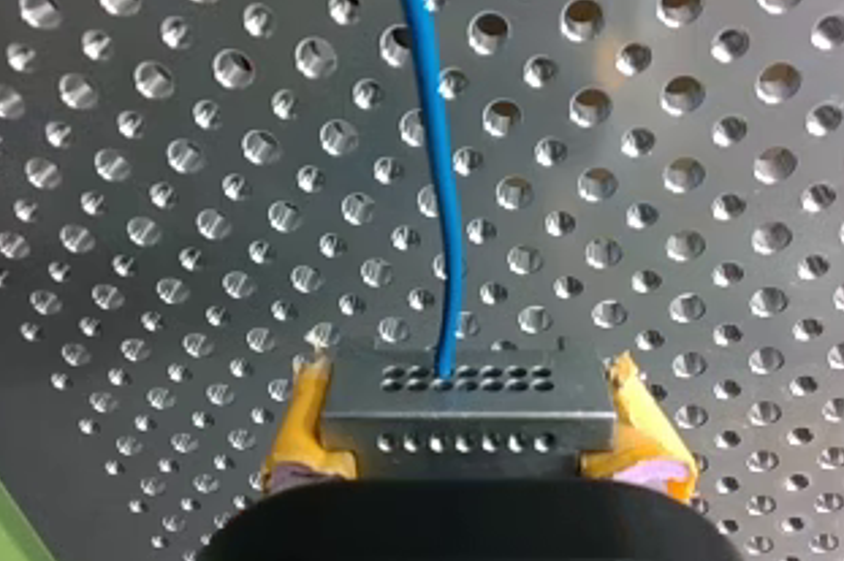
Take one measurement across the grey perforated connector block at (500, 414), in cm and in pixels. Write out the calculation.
True span ~ 4.0 cm
Opposite edges: (324, 412), (614, 416)
Apparent span = sqrt((614 - 324)**2 + (416 - 412)**2) = 290 px
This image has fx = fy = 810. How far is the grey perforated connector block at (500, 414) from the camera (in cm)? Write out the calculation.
Distance from the camera = focal length * true span / apparent span = 810 * 4.0 / 290 = 11.2 cm
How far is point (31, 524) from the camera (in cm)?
30.5
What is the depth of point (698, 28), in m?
0.173
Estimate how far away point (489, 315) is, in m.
0.224
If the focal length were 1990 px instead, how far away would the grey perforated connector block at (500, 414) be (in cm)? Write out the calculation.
Distance from the camera = focal length * true span / apparent span = 1990 * 4.0 / 290 = 27.4 cm
